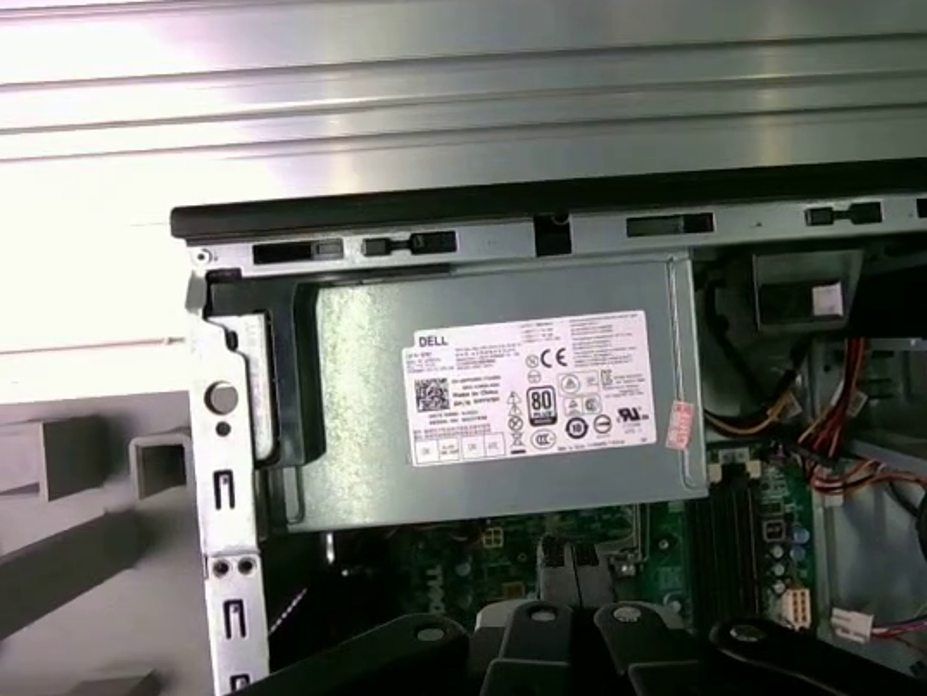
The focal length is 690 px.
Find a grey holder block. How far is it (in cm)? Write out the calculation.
Pixel: (45, 458)
Endpoints: (48, 422), (51, 500)
Size in the image = √((51 - 48)² + (500 - 422)²) = 78 px
True size ≈ 3.7 cm
Distance from the camera = focal length · true size / size in the image = 690 · 3.7 / 78 = 32.7 cm
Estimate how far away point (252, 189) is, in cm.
36.8
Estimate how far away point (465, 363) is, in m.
0.216
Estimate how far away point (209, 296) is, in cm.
20.1
